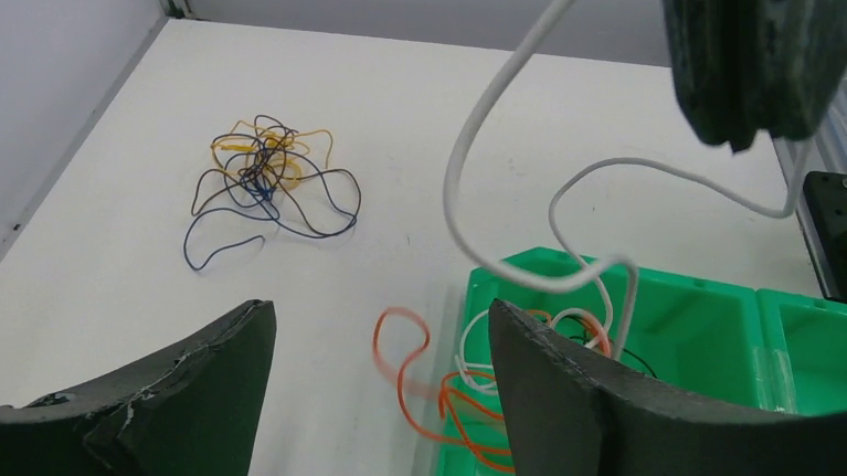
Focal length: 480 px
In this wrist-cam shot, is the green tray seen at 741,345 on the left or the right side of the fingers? right
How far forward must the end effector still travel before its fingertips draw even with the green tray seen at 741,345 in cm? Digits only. 6
